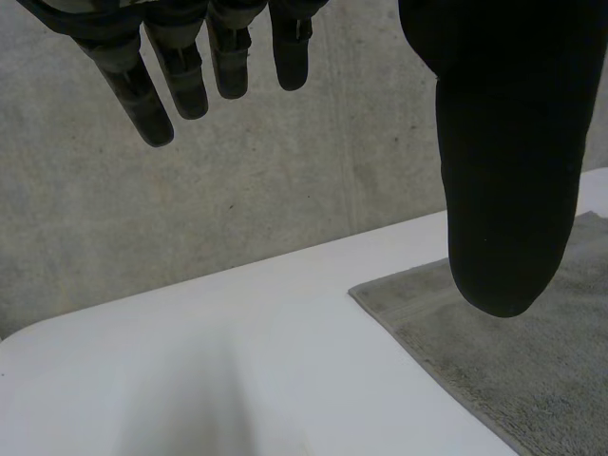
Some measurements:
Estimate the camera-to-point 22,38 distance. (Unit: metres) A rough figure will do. 0.46m
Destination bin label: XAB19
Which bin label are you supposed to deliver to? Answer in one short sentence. The destination bin label is XAB19.
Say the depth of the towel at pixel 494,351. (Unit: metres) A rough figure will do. 0.31m
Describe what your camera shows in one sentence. Dark robot fingers hang over a white surface with a grey towel-like cloth lying on the right, in front of a plain grey wall.
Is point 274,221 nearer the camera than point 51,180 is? no
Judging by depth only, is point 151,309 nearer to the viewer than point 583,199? yes
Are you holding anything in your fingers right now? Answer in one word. No
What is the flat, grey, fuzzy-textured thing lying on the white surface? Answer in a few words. A grey towel or cloth
